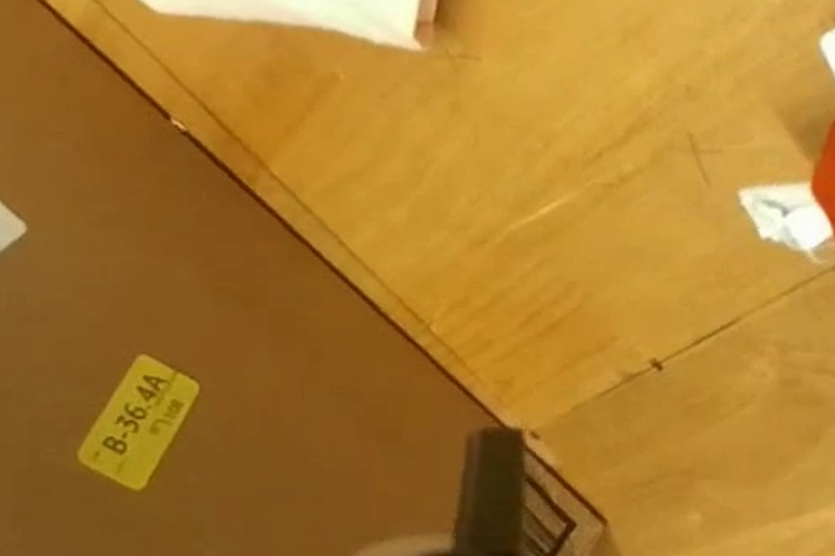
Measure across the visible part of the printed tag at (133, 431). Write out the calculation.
Real size ≈ 4.6 cm
Endpoints: (107, 475), (171, 368)
Size in the image = √((171 − 107)² + (475 − 368)²) = 125 px
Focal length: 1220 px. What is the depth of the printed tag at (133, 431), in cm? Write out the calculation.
Depth = focal length × real size / size in the image = 1220 × 4.6 / 125 = 44.9 cm
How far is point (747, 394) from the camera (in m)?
0.434
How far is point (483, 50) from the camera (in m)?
0.394
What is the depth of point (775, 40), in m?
0.337
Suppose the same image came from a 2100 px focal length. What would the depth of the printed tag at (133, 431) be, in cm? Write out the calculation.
Depth = focal length × real size / size in the image = 2100 × 4.6 / 125 = 77.3 cm
